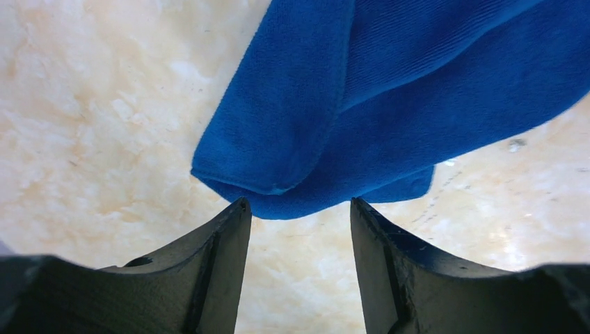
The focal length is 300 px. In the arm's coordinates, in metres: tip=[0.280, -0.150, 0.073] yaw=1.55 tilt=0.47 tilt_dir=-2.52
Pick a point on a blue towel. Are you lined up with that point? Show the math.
Blue towel: at (380, 85)
Where the gripper would land: (320, 166)
Error right in the picture ~ 0.029 m
Error up in the picture ~ 0.053 m
Picture right, in the arm's axes = (cos(yaw), sin(yaw)) = (cos(1.55), sin(1.55)) = (0.021, 1.000)
Picture up, in the arm's axes = (-sin(yaw), cos(yaw)) = (-1.000, 0.021)
Move = error right * picture right + error up * picture up = 0.029 * (0.021, 1.000) + 0.053 * (-1.000, 0.021) = (-0.052, 0.030) m
Goal = tip + move = (0.280, -0.150) + (-0.052, 0.030) = (0.228, -0.120) m
Length of the move = sqrt((-0.052)**2 + 0.030**2) = 0.060 m
Lined up (within 0.02 m)? 0.060 >= 0.02, so no
